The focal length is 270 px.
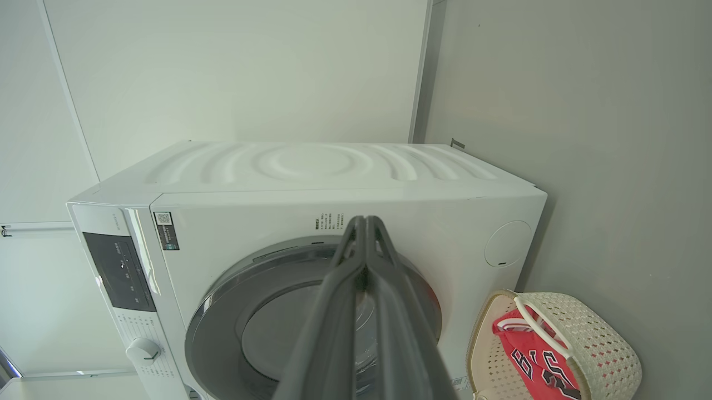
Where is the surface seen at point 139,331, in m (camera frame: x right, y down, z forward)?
(-0.371, 0.191, 0.453)

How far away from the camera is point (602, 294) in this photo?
0.423 m

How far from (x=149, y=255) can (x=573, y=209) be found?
683 millimetres

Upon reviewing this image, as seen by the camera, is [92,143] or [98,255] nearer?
[98,255]

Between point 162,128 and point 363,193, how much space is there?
0.756 metres

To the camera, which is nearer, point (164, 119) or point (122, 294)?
point (122, 294)

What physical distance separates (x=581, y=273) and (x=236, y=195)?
0.584 metres

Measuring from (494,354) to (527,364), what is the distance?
90 millimetres

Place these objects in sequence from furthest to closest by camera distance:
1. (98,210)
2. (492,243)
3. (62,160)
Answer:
(62,160)
(492,243)
(98,210)

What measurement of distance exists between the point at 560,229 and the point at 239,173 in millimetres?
591

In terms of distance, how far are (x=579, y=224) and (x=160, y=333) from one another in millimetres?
736

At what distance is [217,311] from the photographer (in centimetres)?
41.1

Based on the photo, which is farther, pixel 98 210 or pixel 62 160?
pixel 62 160

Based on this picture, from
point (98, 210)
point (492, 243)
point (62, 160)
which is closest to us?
point (98, 210)

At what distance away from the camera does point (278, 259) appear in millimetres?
403

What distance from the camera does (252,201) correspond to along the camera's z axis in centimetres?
40.0

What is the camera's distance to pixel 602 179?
0.407 metres

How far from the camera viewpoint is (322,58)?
0.815 metres

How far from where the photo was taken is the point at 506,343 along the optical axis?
0.496 meters

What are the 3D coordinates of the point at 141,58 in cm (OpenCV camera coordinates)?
(-59.9, -45.0, 73.4)

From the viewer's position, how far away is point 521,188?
48.0cm

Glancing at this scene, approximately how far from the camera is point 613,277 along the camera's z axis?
40.9 cm

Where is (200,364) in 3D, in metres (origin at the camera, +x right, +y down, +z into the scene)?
(-0.260, 0.241, 0.445)
